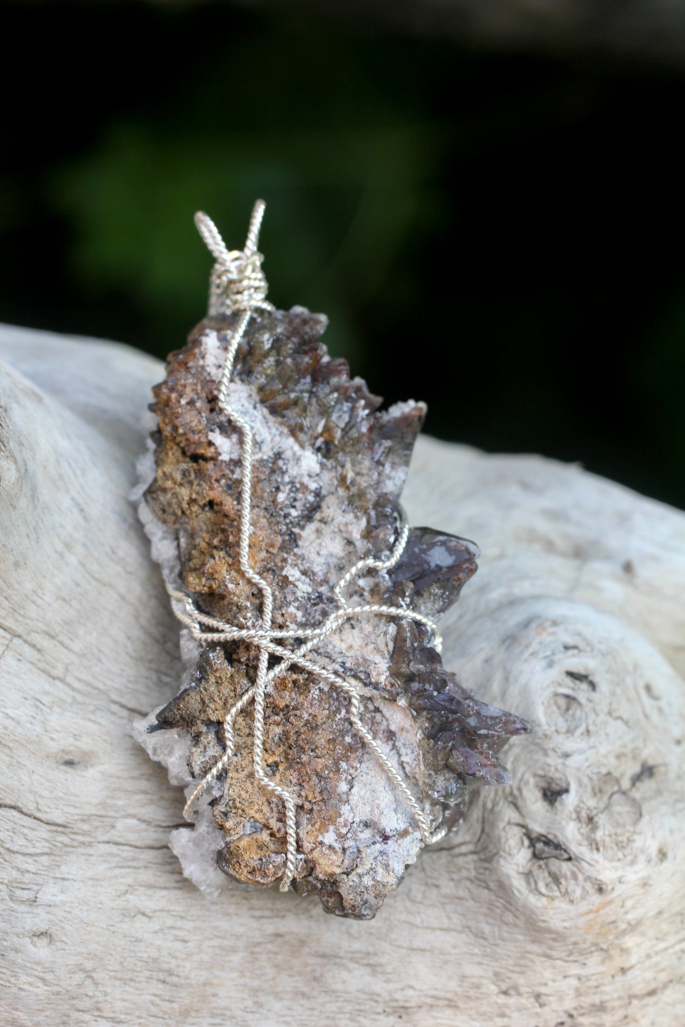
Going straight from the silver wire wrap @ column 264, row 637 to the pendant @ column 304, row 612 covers 0.2 inches.
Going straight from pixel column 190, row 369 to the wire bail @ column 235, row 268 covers 0.5 inches.
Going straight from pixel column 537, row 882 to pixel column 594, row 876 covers 0.2 inches.
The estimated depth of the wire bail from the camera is 4.6 inches.
